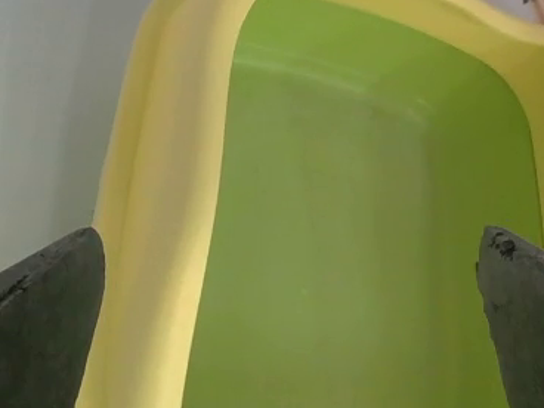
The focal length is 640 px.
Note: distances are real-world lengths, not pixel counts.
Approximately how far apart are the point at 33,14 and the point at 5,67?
40 millimetres

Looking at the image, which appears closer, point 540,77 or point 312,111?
point 540,77

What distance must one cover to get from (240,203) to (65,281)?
0.290 meters

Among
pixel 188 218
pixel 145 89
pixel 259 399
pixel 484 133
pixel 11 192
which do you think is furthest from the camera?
pixel 484 133

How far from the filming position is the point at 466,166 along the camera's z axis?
1.517ft

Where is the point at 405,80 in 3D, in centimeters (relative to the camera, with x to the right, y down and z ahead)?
(9.8, -9.0, 45.6)

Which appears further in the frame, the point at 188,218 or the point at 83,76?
the point at 83,76

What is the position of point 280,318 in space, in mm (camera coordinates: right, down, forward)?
(6, 72, 409)

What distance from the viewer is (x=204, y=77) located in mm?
269

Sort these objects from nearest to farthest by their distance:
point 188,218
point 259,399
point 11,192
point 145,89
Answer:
1. point 188,218
2. point 145,89
3. point 11,192
4. point 259,399

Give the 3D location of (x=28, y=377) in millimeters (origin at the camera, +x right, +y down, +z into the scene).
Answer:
(-41, 29, 111)

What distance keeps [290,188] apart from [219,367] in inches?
4.95

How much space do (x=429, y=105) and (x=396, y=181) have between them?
2.54 inches

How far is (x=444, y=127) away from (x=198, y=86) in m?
0.268

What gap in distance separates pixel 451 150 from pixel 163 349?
1.004 ft

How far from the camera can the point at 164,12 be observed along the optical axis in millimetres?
334

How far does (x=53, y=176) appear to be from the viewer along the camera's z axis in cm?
37.3

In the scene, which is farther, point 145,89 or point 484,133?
point 484,133

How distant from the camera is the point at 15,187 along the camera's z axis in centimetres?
36.3

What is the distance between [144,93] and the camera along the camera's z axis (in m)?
0.320

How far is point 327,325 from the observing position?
16.57 inches

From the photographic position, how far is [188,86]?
0.278 m

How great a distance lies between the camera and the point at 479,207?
1.476 ft
